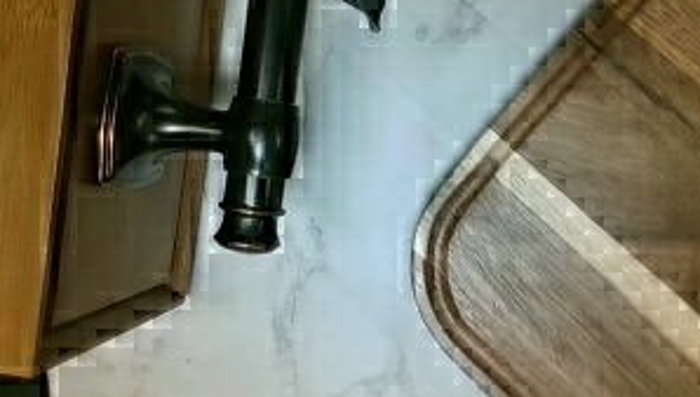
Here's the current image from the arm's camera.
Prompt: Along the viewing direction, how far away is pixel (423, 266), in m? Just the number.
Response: 0.325

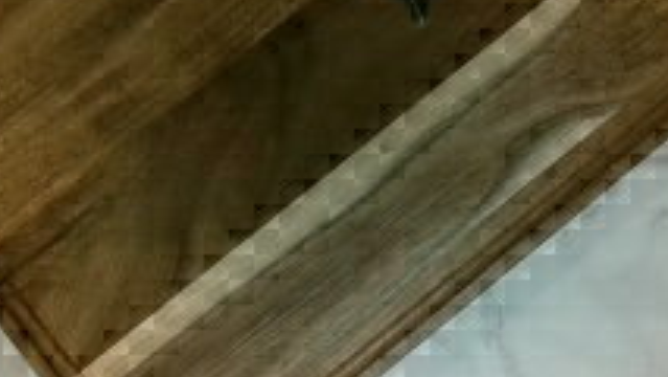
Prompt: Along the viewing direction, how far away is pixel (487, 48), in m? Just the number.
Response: 0.467

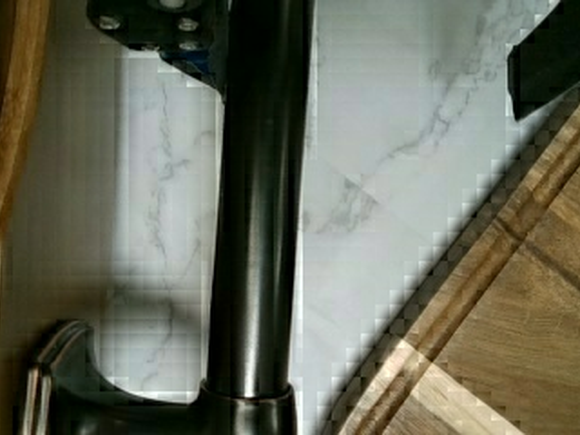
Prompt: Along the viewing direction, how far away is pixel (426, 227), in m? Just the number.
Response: 0.227

